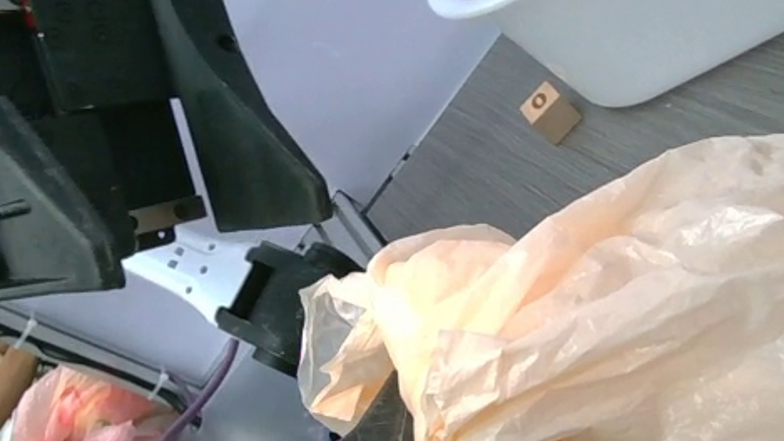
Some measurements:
Work out how far the wooden block near column 552, row 114 is from the camera's viewpoint. Tell me briefly. -> Looks like 21.2 in.
Is the wooden block near column 552, row 114 leftwards compared to the claw? Return a boolean. -> False
